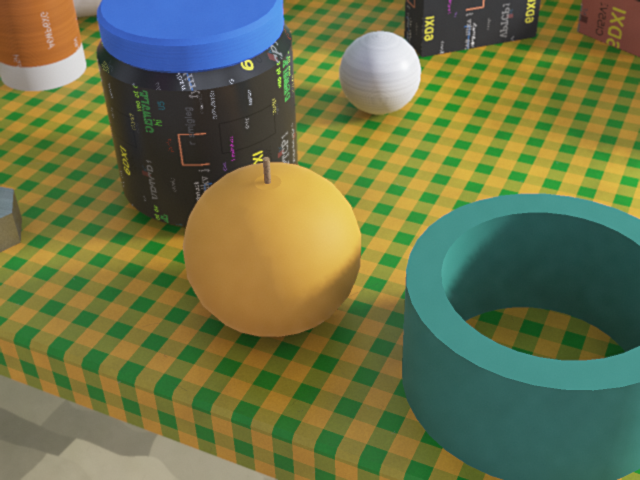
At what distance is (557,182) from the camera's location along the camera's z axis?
1.439ft

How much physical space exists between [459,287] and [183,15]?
0.157m

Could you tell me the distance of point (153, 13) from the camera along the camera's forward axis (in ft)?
1.236

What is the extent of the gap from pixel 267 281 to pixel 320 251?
2.2 cm

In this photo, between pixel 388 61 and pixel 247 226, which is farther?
pixel 388 61

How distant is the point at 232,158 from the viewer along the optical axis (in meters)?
0.390

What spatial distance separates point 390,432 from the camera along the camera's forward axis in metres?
0.323

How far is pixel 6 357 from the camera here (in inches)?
14.83

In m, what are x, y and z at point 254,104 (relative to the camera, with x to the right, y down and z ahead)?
(-0.027, -0.056, 0.381)

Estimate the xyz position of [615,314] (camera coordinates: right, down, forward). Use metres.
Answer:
(0.113, 0.028, 0.349)

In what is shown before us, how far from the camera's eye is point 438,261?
0.321 meters

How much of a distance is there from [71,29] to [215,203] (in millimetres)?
235

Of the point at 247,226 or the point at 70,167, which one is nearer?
the point at 247,226

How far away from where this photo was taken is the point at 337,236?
0.331 metres

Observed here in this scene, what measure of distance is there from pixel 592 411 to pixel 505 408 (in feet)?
0.085

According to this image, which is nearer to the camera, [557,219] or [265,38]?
[557,219]

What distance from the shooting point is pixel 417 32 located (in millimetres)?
537
